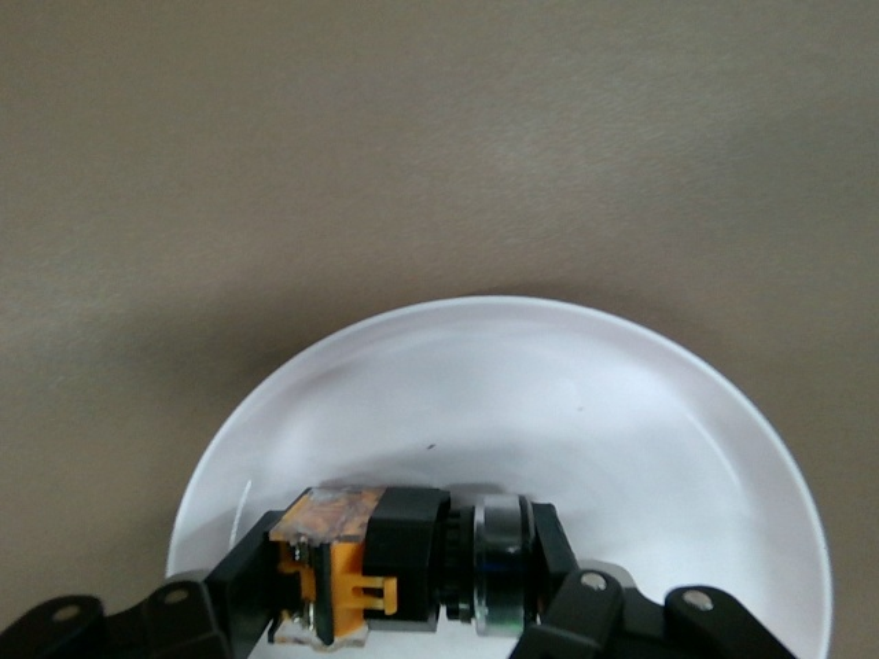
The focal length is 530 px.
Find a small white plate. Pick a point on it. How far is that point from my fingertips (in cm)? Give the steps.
Where the fingertips would meet: pixel (407, 525), depth ≈ 16.4 cm
Small white plate: pixel (559, 404), depth ≈ 15.0 cm
Ahead = object depth − fingertip depth = 15.0 − 16.4 = -1.4 cm
Right of the fingertips ≈ 4.4 cm
Down from the fingertips ≈ -3.9 cm
Distance = √(ahead² + right² + down²) = √((-1.4)² + 4.4² + (-3.9)²) = 6.0 cm
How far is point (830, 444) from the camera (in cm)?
15.6
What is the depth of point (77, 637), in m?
0.095
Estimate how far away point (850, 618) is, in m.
0.164
